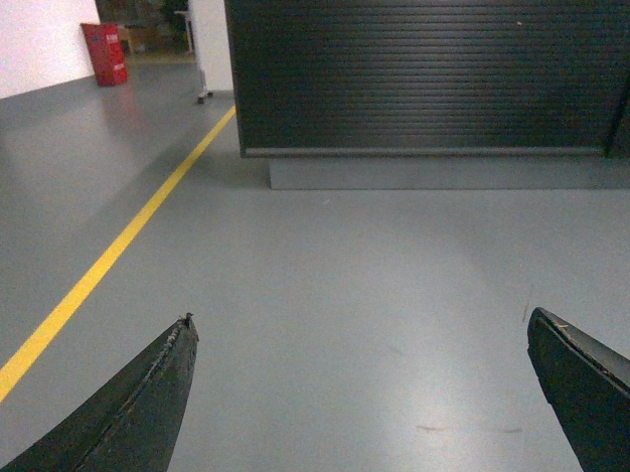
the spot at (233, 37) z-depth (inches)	53.7
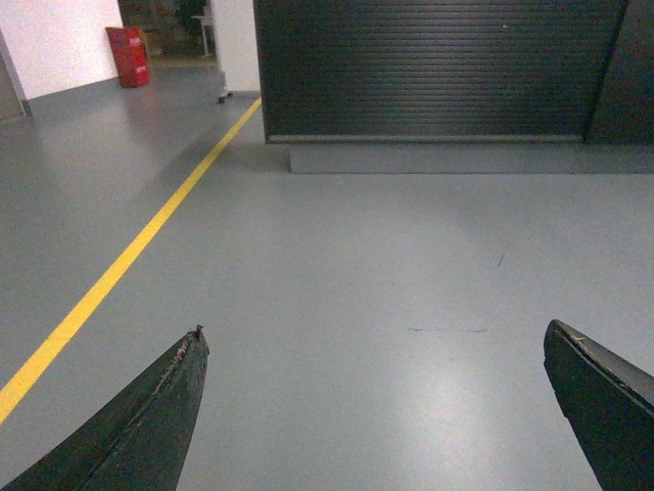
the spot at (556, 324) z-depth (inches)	3.7
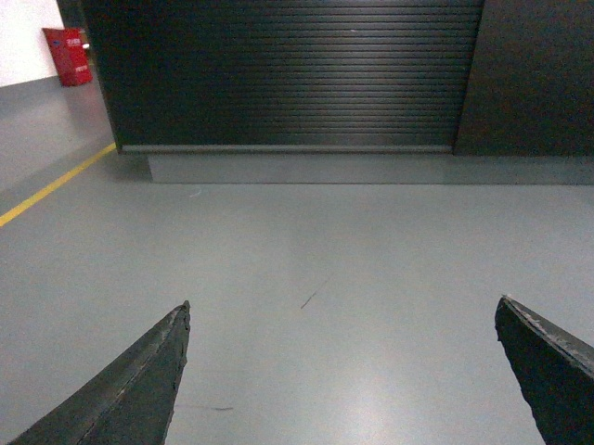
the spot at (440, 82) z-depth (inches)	52.2
